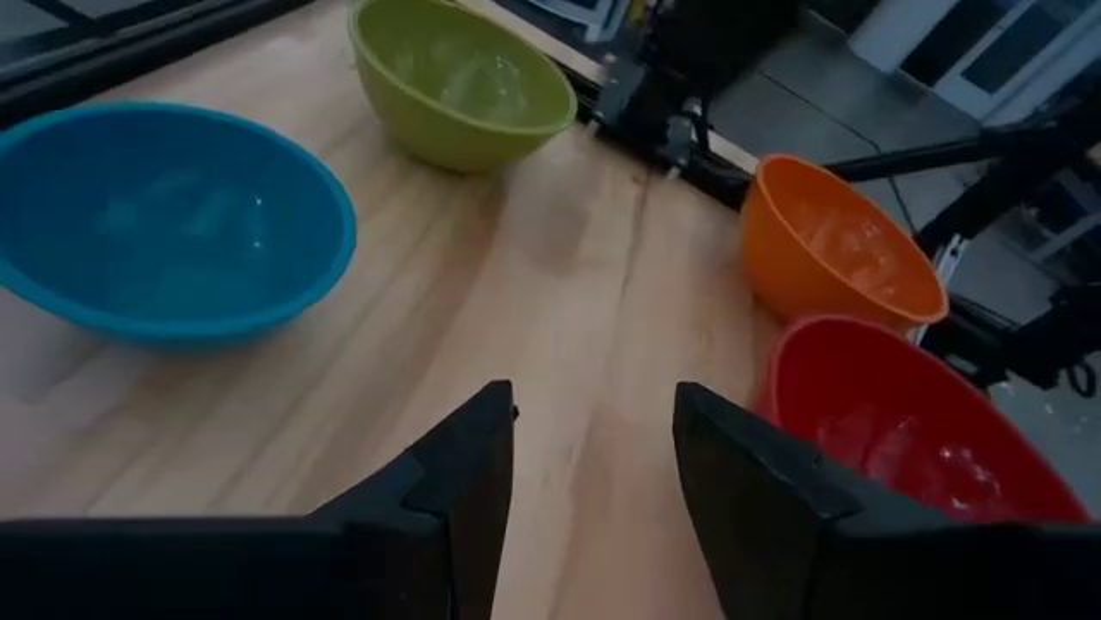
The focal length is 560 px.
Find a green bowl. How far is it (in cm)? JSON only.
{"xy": [472, 97], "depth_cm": 50.2}
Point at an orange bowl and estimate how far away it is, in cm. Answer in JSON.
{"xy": [857, 257], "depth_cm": 59.0}
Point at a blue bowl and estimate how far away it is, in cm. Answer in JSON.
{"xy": [178, 217], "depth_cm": 30.5}
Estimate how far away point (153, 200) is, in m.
0.297
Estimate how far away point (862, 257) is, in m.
0.588
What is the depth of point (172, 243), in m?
0.304
